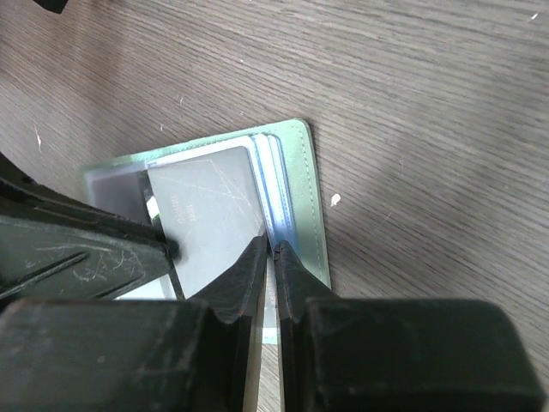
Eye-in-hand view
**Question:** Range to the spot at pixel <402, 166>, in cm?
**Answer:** It's 12.1 centimeters away.

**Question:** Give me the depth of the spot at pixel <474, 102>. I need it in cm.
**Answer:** 10.6 centimeters, roughly.

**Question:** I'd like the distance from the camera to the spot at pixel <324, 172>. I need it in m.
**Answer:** I'd say 0.139 meters.

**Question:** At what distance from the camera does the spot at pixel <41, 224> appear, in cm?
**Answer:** Somewhere near 13.8 centimeters.

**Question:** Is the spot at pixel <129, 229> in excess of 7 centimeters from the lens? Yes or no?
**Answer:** Yes

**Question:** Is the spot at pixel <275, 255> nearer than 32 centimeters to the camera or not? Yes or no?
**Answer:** Yes

